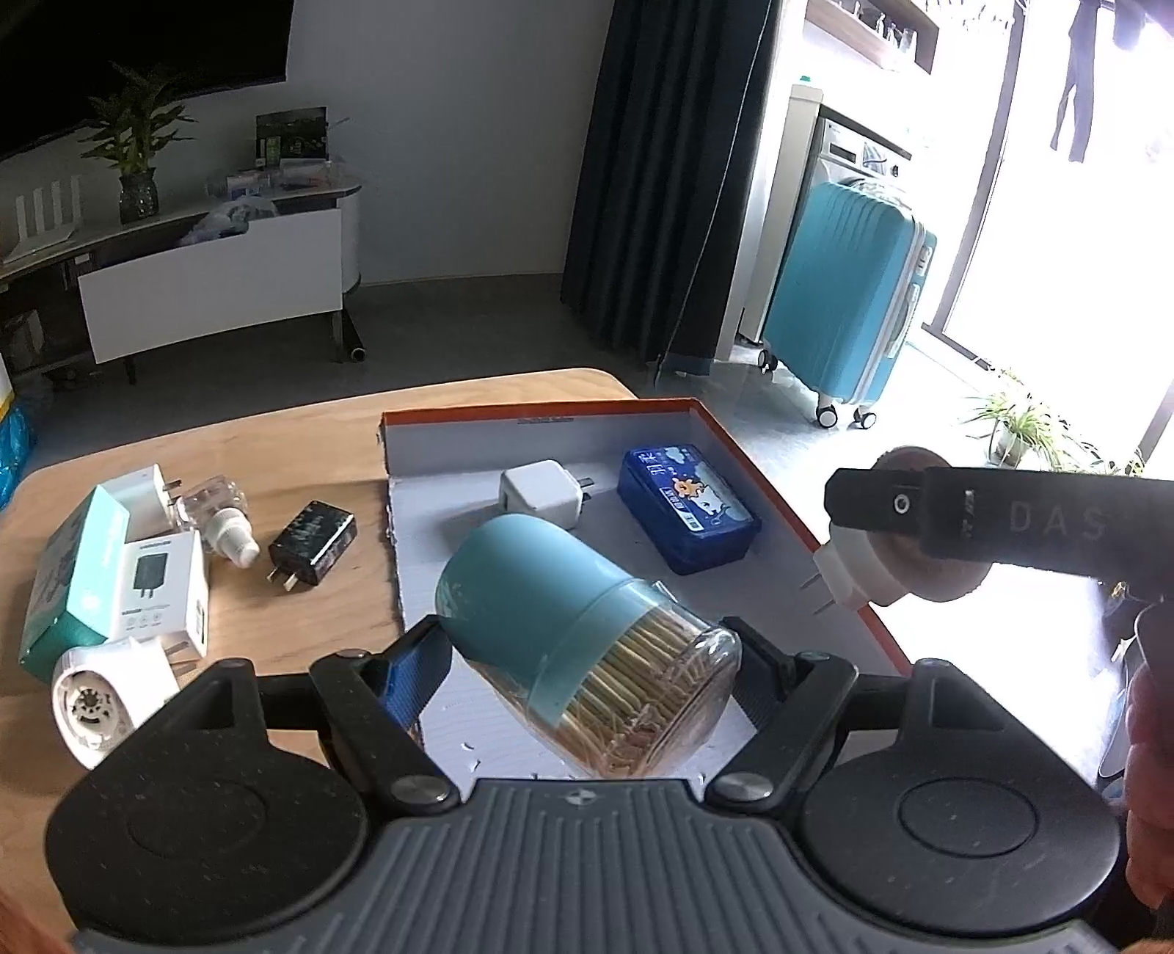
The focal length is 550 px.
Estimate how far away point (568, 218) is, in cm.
146.2
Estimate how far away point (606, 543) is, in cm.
31.5
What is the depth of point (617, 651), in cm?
10.0
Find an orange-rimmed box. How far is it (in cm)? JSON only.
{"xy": [759, 483], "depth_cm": 31.7}
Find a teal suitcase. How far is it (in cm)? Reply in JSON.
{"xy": [850, 292], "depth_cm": 109.7}
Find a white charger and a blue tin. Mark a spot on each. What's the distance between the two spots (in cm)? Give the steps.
White charger: at (544, 494), depth ≈ 29.7 cm
Blue tin: at (687, 505), depth ≈ 30.5 cm
Offset in the image plane ≈ 8.0 cm
Depth offset = 30.5 - 29.7 = 0.8 cm
Straight-line distance = sqrt(offset in the image plane^2 + depth offset^2) = sqrt(8.0^2 + 0.8^2) = 8.0 cm
